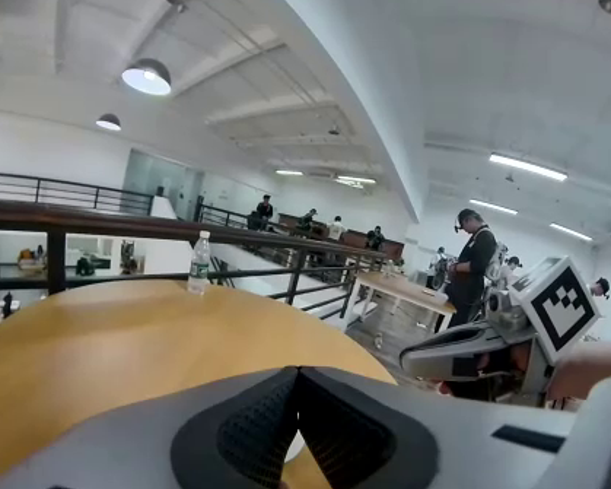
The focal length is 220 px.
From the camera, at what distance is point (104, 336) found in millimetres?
361

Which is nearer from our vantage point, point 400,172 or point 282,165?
point 400,172

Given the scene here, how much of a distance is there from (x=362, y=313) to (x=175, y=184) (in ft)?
19.238

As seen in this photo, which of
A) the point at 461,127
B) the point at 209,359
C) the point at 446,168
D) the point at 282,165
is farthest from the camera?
the point at 282,165

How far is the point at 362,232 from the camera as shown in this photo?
5965 mm

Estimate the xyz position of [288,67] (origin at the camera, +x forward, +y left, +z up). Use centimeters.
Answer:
(313.9, 26.2, 294.7)

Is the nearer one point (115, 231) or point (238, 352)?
point (238, 352)

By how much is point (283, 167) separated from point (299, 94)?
2858 millimetres

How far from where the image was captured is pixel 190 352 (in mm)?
431

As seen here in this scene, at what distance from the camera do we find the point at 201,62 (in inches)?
129.50

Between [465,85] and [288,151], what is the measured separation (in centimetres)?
473.1

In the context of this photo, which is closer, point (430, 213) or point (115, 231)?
point (115, 231)

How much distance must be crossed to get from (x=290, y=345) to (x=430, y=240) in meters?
6.079

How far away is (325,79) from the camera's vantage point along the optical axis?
1.410 metres

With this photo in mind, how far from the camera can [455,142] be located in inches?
149.30

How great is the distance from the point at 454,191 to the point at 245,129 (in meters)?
6.069

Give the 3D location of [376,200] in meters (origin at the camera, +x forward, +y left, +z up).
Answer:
(6.034, -2.008, 1.241)

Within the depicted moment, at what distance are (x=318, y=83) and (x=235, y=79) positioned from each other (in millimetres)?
1724

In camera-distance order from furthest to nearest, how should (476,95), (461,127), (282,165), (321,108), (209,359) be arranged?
1. (282,165)
2. (321,108)
3. (461,127)
4. (476,95)
5. (209,359)

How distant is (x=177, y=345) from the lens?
439 millimetres

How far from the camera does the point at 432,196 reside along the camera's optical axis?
18.961 ft

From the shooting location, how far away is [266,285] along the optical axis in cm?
405.5

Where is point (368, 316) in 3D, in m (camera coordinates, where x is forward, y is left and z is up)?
(3.388, -1.021, -1.148)
